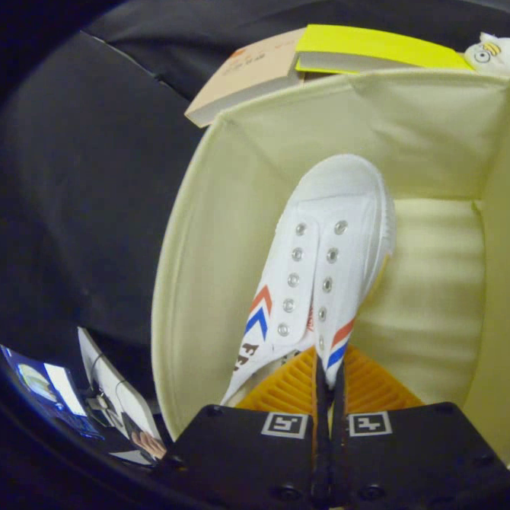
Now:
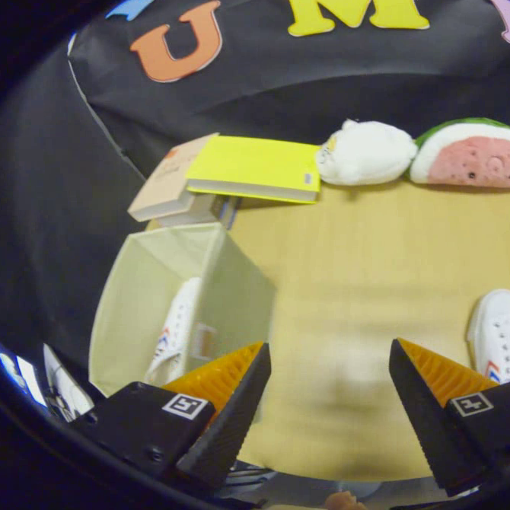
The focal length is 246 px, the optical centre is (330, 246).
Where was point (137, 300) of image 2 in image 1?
[245, 251]
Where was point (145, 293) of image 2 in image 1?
[259, 234]
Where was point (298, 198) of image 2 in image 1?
hidden
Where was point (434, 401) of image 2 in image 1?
on the gripper
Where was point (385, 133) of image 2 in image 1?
out of view
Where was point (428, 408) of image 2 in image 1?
on the gripper
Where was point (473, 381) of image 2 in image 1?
on the gripper
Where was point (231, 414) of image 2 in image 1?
on the gripper
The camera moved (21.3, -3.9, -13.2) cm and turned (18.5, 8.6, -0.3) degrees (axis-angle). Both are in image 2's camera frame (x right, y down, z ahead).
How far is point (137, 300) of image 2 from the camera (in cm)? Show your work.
Match in image 1: (245, 251)
Lens distortion: too large to triangulate
Depth ≈ 28.1 cm
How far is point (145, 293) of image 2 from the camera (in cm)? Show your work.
Match in image 1: (259, 234)
Lens distortion: too large to triangulate
Depth ≈ 29.8 cm
